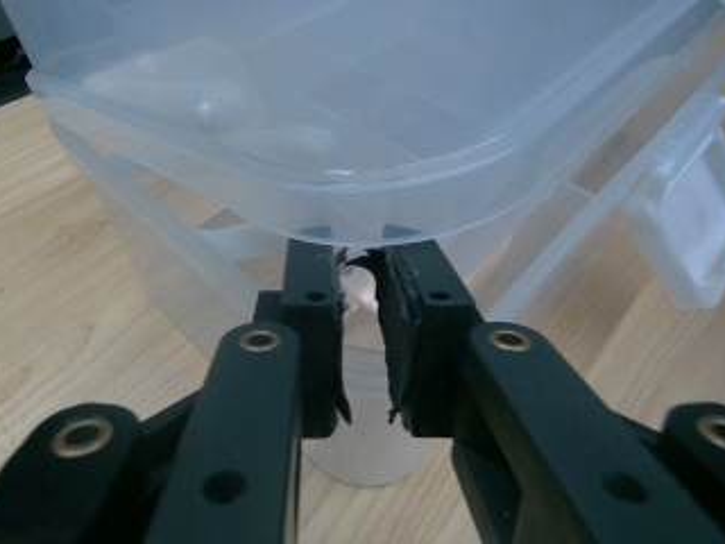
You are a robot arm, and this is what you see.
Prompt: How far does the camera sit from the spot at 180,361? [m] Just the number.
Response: 0.223

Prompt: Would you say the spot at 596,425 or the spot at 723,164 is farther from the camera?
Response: spot at 723,164

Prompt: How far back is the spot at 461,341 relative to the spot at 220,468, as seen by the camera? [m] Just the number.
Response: 0.033

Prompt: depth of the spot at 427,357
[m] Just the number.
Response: 0.085

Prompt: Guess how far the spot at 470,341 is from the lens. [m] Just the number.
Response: 0.079

